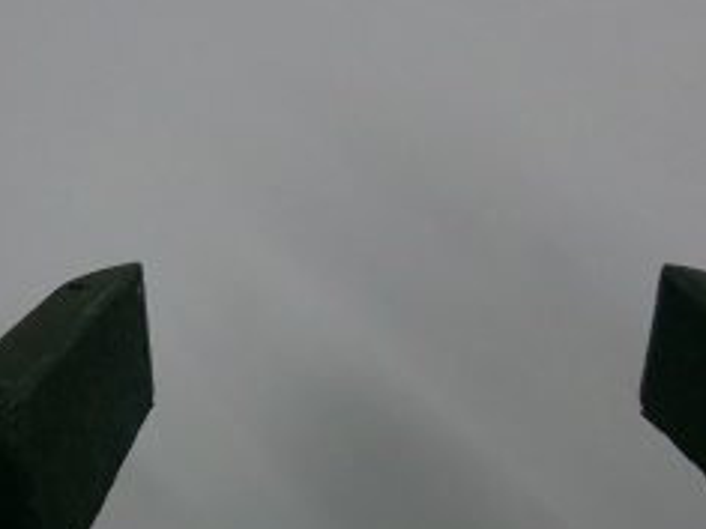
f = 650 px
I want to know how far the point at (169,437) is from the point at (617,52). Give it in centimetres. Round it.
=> About 19 centimetres.
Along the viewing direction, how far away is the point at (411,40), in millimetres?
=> About 211 millimetres.
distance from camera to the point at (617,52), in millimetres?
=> About 224 millimetres.
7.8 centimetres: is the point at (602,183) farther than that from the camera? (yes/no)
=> Yes.
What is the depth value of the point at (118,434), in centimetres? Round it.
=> About 9 centimetres.
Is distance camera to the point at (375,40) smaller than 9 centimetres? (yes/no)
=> No.
